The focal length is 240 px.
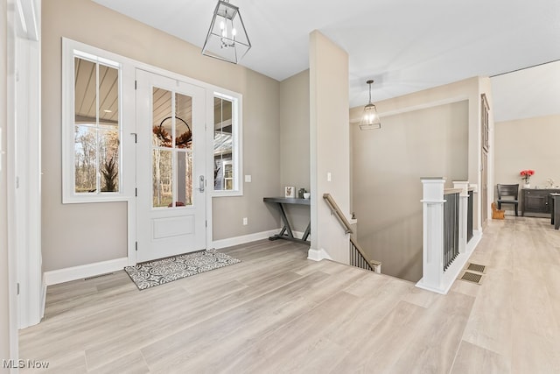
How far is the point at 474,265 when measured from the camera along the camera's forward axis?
9.50 feet

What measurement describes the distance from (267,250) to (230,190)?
3.64 feet

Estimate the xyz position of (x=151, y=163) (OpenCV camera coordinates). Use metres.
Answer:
(-1.61, -0.30, 3.07)

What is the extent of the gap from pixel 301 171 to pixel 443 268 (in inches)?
96.8

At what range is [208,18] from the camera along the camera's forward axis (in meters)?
2.93

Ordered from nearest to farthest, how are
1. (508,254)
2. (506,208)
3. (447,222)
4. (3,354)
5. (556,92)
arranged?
1. (3,354)
2. (447,222)
3. (508,254)
4. (556,92)
5. (506,208)

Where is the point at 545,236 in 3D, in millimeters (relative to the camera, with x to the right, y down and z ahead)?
(4834, 892, 4445)

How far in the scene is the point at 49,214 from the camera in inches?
94.0

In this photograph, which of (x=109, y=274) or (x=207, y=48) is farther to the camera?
(x=207, y=48)

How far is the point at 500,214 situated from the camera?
6.61 m

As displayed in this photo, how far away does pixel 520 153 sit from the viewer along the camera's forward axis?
7.38 metres

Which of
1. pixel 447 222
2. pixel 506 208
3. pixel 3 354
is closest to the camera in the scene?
pixel 3 354

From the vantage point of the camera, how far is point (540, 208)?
6777mm

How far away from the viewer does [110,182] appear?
9.21ft

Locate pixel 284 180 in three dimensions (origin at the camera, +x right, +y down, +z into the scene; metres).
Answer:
(0.09, -0.11, 4.50)

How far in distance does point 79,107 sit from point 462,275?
4.44 meters

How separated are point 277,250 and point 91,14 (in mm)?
3571

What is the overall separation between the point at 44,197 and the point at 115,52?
5.72 ft

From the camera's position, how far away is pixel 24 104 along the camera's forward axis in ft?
5.67

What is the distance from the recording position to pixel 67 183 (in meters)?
2.48

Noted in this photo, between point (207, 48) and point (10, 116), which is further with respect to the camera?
point (207, 48)

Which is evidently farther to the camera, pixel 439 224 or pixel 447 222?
pixel 447 222

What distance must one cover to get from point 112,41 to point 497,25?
462 centimetres
